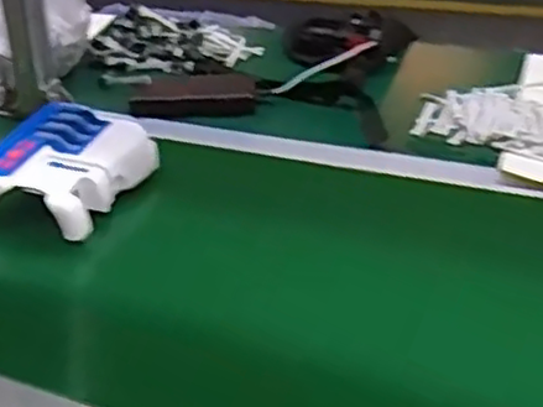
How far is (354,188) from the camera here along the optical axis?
0.839 metres

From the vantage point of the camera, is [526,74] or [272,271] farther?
[526,74]

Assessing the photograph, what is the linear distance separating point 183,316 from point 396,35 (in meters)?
0.490

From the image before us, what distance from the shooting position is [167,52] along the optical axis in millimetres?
1086

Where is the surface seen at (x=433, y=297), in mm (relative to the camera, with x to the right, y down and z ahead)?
(144, 85, 803)

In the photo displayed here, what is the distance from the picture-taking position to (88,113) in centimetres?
87.0

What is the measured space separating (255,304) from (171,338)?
93 millimetres

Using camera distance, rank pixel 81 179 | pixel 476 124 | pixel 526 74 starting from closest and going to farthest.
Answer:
pixel 81 179, pixel 476 124, pixel 526 74

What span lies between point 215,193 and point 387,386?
0.816 feet

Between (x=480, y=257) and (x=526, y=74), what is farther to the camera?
(x=526, y=74)

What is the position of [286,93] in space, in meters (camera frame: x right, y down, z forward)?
(0.014, -0.134, 0.998)

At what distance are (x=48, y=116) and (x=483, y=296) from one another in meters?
0.463

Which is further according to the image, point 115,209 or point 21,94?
point 21,94

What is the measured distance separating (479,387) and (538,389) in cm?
4.7

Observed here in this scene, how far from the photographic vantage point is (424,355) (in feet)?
2.613

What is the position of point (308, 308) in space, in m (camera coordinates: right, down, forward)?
(0.032, 0.103, 0.835)

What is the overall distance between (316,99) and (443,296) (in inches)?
12.10

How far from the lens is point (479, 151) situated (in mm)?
902

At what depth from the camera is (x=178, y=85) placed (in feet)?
3.309

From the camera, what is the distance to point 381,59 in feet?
3.599

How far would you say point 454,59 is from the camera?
1.149 m

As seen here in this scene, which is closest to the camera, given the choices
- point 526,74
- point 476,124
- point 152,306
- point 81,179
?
point 81,179

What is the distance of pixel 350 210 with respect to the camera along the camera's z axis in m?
0.839
